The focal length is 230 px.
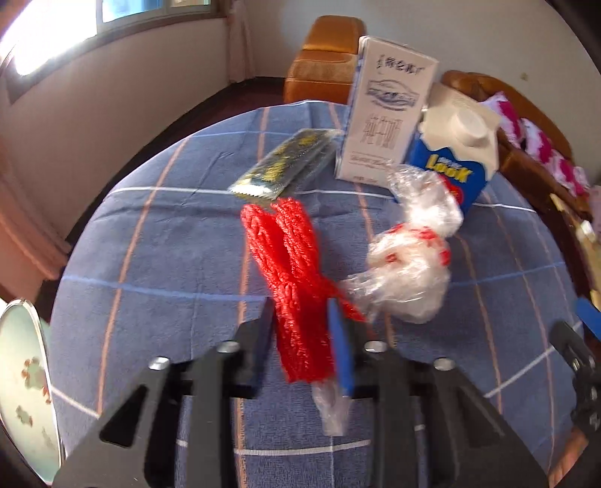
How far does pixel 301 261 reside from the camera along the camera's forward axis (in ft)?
0.40

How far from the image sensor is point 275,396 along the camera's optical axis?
0.10m

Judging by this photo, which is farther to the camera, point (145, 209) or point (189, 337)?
point (145, 209)

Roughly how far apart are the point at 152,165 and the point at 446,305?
0.941 feet

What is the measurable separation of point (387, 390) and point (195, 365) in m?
0.06

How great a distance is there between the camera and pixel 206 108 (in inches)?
61.87

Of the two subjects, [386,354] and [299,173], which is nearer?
[386,354]

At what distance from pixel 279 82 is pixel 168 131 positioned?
1328 millimetres

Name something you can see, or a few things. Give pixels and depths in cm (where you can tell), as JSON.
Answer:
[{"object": "blue checked tablecloth", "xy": [150, 244], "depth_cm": 14.3}, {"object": "white cap", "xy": [471, 127], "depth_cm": 11.7}, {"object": "red mesh netting", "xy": [289, 270]}, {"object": "tall white carton", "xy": [387, 108], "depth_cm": 14.2}, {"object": "patterned plate", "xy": [26, 383]}]

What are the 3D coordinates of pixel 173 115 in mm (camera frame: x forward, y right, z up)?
(1265, -900, 932)

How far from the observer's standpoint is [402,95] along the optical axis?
5.11 inches

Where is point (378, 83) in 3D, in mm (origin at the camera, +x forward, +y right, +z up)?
(127, 54, 115)

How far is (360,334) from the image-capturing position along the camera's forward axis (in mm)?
87

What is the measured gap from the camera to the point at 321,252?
0.16m

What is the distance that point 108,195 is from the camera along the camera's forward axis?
0.16m

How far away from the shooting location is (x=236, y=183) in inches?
7.32

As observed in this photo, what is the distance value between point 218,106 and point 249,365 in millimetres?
2181
